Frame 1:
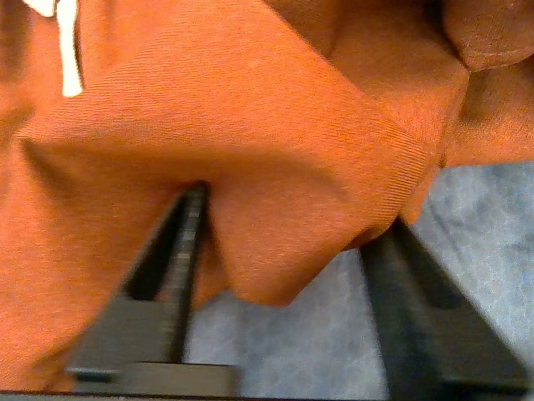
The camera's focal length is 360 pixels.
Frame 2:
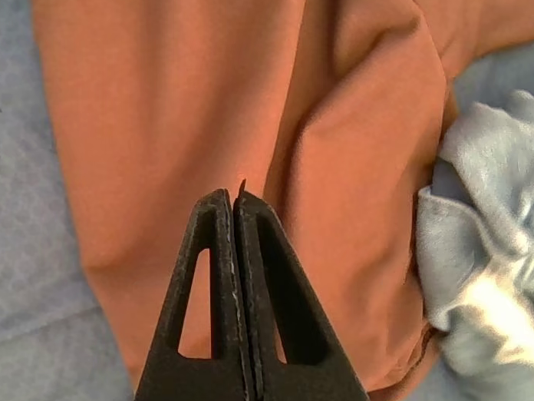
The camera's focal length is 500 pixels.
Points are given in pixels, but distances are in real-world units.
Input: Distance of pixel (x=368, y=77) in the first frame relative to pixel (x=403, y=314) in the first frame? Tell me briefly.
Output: Approximately 8.6 cm.
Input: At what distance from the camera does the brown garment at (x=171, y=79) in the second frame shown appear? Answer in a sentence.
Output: It's roughly 22.8 cm from the lens.
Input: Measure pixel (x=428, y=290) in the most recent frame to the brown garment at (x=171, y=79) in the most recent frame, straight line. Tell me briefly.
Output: Straight line: 20.5 cm.
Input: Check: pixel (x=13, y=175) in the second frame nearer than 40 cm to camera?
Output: yes
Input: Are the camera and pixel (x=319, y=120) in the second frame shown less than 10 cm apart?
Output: no
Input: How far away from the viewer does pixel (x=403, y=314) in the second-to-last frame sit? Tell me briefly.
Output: 8.4 cm from the camera.
